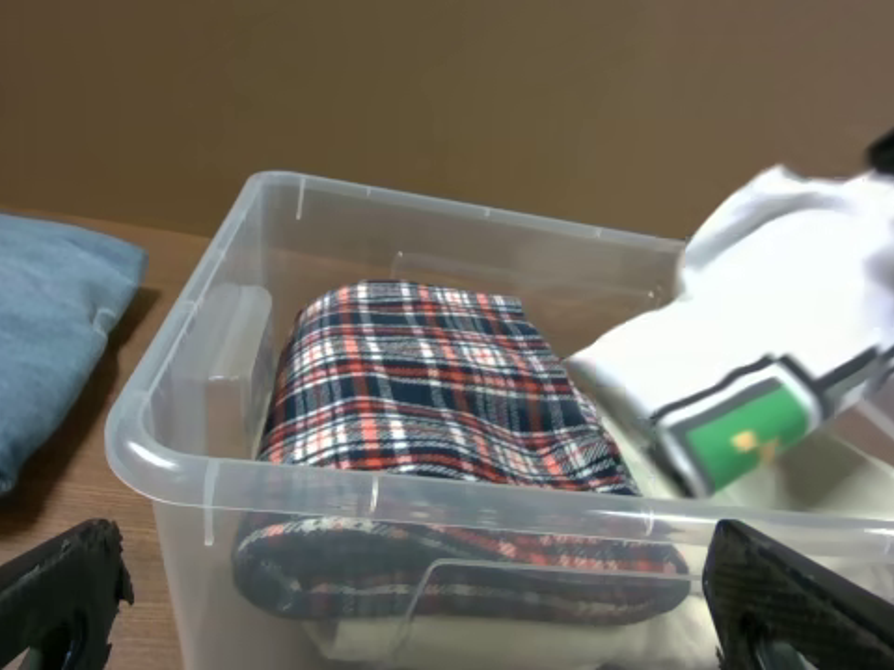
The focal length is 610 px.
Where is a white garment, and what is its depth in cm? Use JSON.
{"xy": [790, 319], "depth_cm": 29.1}
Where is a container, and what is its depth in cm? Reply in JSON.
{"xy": [194, 488], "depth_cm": 15.9}
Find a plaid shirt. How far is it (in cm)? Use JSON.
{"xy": [418, 402], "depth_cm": 27.3}
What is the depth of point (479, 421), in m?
0.279
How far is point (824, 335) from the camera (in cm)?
28.1
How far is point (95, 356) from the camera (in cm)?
36.1
